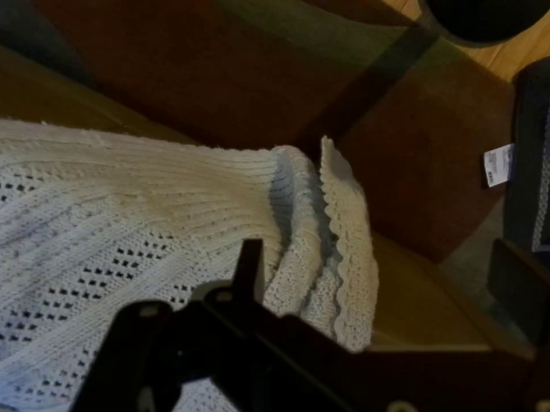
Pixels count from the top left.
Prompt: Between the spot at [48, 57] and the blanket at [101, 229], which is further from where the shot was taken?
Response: spot at [48, 57]

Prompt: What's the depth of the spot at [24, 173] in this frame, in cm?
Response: 37.8

